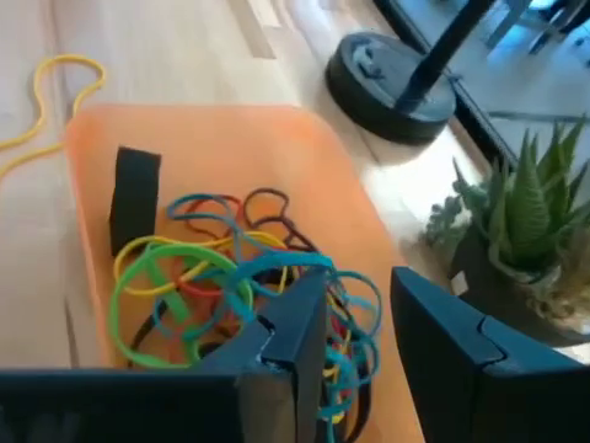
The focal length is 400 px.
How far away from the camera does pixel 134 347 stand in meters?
0.18

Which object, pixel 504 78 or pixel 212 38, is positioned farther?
pixel 504 78

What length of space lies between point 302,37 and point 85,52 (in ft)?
0.66

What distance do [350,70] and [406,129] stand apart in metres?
0.07

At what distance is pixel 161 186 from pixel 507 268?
193 mm

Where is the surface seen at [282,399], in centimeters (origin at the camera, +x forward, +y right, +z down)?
(4.4, -0.1, 1.9)

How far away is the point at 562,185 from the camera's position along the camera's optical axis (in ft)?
0.62

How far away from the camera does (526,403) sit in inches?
1.90

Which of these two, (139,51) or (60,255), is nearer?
(60,255)

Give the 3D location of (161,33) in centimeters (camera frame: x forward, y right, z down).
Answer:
(32.7, -10.6, -15.0)

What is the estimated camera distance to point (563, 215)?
0.19 meters

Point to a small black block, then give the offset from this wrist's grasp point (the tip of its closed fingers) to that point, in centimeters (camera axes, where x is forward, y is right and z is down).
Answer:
[135,197], offset (8.1, -9.2, -2.9)

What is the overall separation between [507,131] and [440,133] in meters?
2.24

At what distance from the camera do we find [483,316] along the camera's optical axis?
7.5 centimetres

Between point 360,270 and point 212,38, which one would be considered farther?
point 212,38

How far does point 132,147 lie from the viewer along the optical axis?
0.635ft

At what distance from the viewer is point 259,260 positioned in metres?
0.18

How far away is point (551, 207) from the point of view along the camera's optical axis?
0.635 ft
